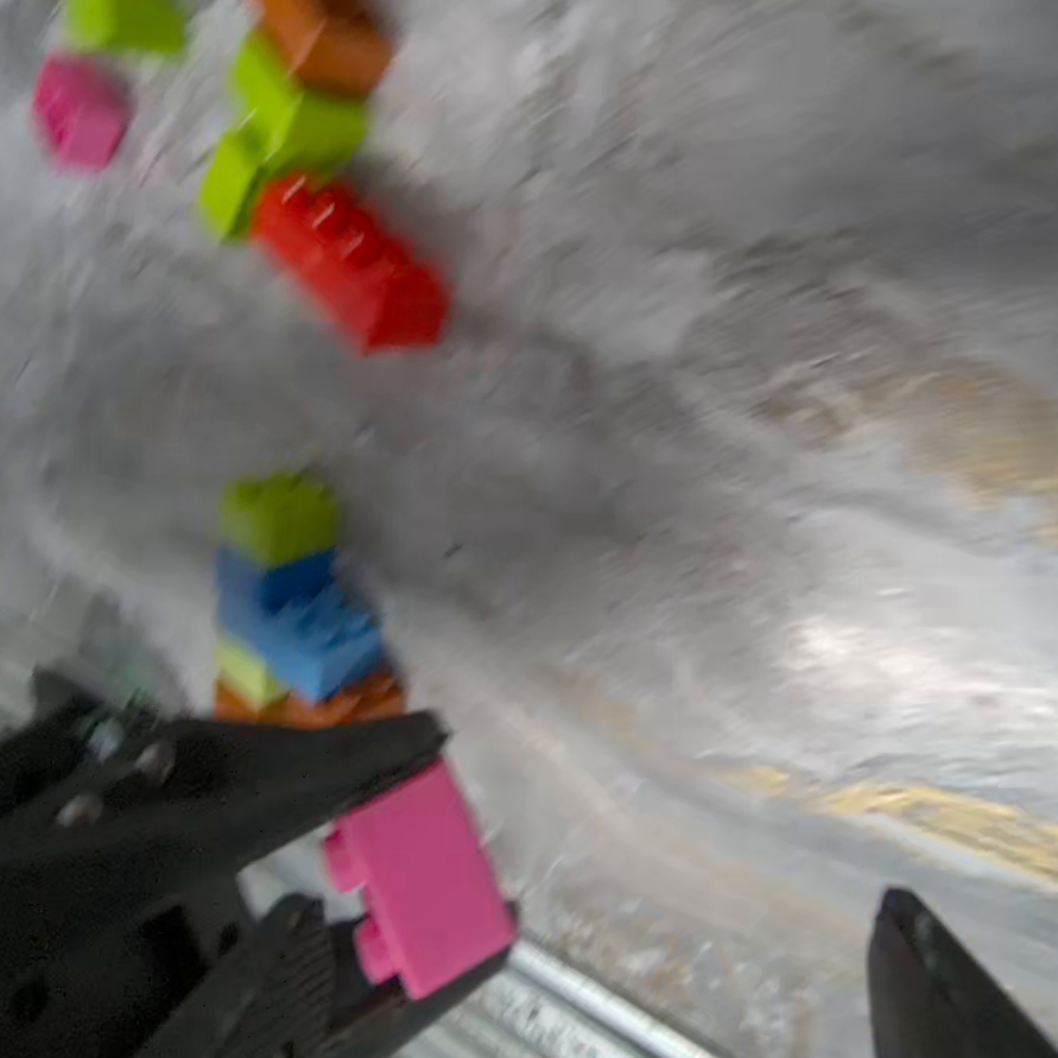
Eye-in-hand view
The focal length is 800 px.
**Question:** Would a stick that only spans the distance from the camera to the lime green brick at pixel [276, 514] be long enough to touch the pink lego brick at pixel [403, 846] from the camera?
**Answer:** yes

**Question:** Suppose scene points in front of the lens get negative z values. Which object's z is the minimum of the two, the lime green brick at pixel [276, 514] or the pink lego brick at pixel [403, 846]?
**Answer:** the lime green brick

